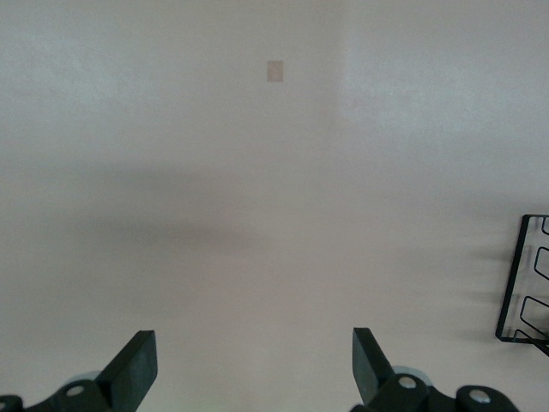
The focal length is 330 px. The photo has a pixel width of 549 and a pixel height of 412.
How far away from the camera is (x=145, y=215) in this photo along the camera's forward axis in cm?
54.5

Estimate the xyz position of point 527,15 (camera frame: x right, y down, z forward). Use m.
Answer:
(0.353, -0.273, 0.467)

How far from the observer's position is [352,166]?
1.708 feet

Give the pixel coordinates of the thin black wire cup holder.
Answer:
[523,283]

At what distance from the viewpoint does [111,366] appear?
0.118 metres

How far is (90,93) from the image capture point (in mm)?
503

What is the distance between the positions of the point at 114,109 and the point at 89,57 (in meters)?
0.081

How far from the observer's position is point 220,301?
1.894 ft

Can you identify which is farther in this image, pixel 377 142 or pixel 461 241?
pixel 461 241

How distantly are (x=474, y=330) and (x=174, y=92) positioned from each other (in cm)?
64.1

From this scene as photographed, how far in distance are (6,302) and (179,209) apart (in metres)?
0.365

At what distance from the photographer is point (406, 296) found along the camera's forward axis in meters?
0.568

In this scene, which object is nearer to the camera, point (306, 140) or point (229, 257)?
point (306, 140)

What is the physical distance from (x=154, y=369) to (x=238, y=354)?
48.6cm

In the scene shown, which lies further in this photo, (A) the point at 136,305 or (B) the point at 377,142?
(A) the point at 136,305

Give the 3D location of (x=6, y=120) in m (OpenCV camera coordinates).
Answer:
(-0.422, -0.139, 0.514)

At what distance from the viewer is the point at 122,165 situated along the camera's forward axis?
527mm

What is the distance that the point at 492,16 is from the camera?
46.8 cm
